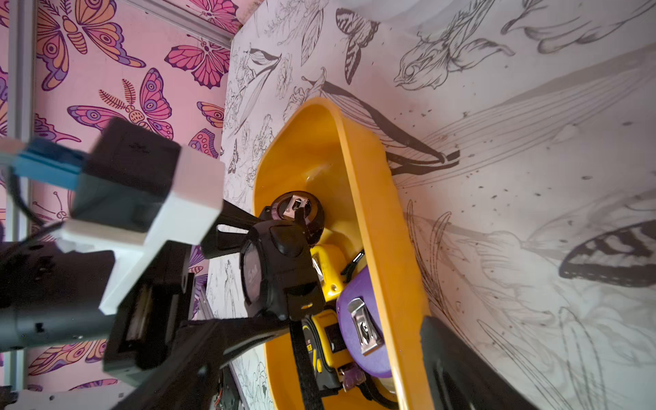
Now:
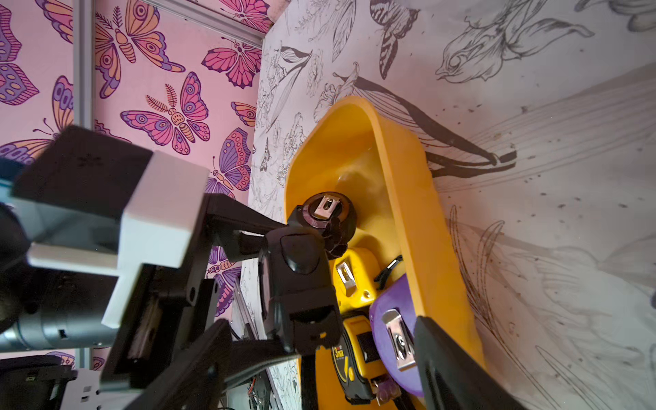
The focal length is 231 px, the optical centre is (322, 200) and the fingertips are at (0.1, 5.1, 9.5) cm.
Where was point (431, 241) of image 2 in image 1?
[389, 231]
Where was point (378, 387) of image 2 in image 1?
[344, 375]
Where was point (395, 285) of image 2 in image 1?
[359, 276]
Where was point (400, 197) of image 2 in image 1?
[363, 194]
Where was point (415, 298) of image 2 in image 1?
[376, 286]
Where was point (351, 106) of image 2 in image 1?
[318, 107]
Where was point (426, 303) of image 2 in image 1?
[385, 290]
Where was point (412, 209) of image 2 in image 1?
[372, 202]
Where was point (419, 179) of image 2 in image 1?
[380, 177]
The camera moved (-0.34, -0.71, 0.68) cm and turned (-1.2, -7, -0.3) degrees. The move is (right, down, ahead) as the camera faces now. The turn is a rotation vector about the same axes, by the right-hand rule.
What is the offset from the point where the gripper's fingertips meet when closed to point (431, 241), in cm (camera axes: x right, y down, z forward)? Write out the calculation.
Match in image 1: (389, 231)
Lens distortion: small
With the camera's turn undone = (389, 231) rotated by (1.2, 7, 0.3) degrees = (420, 228)
Shift in y = 228 - 241 = -13 px
Pixels from centre = 228 - 200 = 28 px
Depth = (focal length * move down - pixels from centre * move ahead) / shift = (231 * (-0.71) - 28 * 0.68) / (-13) = (-164.01 - 19.04) / (-13) = -183.05 / (-13) = 14.1 cm
Right of the camera ≈ 6.7 cm
Down from the camera ≈ 2.3 cm
Offset = (right, down, depth) - fingertips = (6.7, 2.3, 14.1) - (0.1, 5.1, 9.5) = (6.6, -2.8, 4.6) cm
Is that point where the fingertips would close? no
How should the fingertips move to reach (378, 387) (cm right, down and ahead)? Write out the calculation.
Match in image 1: (344, 375)
Lens distortion: small
With the camera's turn undone = (344, 375) rotated by (1.2, 7, 0.3) degrees = (371, 371)
Shift in y = 371 - 387 = -16 px
Pixels from centre = 371 - 200 = 171 px
Depth = (focal length * move down - pixels from centre * move ahead) / shift = (231 * (-0.71) - 171 * 0.68) / (-16) = (-164.01 - 116.28) / (-16) = -280.29 / (-16) = 17.5 cm
Right of the camera ≈ 4.2 cm
Down from the camera ≈ 13.2 cm
Offset = (right, down, depth) - fingertips = (4.2, 13.2, 17.5) - (0.1, 5.1, 9.5) = (4.1, 8.1, 8.0) cm
Is that point where the fingertips would close? no
